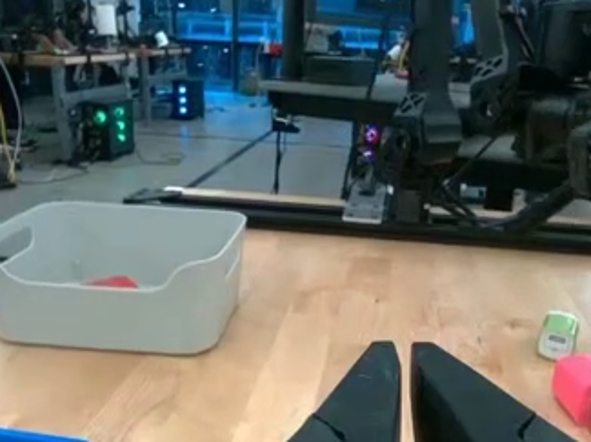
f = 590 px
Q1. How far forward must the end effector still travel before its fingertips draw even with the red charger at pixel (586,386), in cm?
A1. 26.6 centimetres

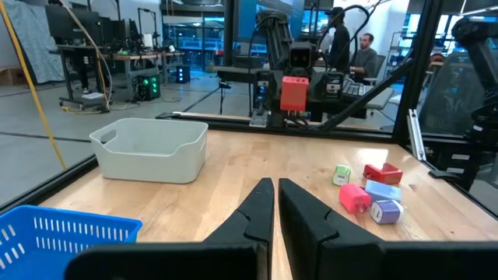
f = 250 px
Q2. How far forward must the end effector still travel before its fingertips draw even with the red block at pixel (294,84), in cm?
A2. 39.4 centimetres

